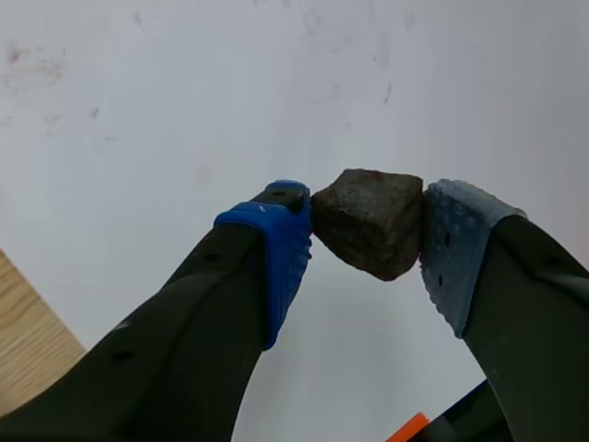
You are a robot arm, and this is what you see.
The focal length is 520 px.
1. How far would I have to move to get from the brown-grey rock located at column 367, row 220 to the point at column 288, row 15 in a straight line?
About 95 mm apart.
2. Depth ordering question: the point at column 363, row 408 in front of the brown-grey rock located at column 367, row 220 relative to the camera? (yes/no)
No.
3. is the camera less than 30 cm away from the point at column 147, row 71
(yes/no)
Yes.
